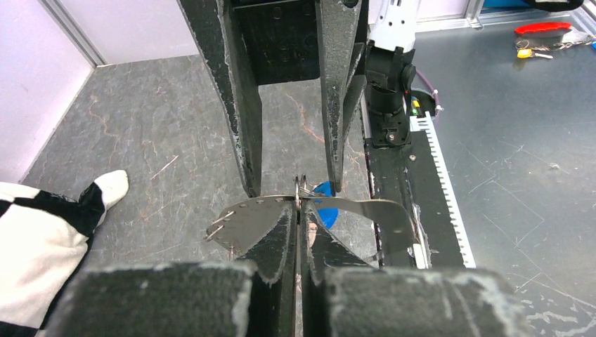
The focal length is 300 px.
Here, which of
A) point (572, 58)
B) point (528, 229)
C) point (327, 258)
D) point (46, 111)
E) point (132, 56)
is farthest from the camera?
point (132, 56)

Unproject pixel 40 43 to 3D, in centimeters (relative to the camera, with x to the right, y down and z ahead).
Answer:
(-62.4, -29.9, 71.7)

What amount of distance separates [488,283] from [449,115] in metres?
0.62

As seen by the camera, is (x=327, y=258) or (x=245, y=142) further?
(x=245, y=142)

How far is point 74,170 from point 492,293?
76.8cm

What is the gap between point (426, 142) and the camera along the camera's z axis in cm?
54.7

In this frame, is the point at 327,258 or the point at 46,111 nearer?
the point at 327,258

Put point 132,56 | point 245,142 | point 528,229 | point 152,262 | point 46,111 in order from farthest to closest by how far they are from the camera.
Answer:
point 132,56
point 46,111
point 152,262
point 528,229
point 245,142

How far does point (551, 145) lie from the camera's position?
51.3cm

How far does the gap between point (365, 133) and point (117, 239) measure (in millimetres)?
481

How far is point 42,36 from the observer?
0.72 meters

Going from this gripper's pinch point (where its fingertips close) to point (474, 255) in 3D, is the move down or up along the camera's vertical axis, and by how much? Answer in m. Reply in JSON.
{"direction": "down", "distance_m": 0.103}

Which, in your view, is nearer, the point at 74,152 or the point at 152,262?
the point at 152,262

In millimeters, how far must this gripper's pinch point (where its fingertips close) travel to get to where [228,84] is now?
65

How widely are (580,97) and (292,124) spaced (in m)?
0.54

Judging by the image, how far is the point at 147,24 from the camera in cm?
78.6

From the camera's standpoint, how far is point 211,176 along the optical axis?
569mm

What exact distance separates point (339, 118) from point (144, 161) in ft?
1.93

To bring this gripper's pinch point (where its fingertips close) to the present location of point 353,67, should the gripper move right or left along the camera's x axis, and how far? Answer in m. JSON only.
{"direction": "right", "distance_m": 0.026}

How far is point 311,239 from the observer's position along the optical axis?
0.312ft

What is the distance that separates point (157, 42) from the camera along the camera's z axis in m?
0.82

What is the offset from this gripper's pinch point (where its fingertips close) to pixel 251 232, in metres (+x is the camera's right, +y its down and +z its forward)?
(-0.029, 0.020, 0.038)

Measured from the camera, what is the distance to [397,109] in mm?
572

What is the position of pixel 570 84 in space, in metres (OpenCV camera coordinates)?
(0.518, -0.164, 0.583)

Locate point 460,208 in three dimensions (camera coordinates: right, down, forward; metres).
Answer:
(0.245, 0.061, 0.469)

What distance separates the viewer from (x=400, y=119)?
1.884ft

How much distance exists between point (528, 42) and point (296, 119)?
54.0cm
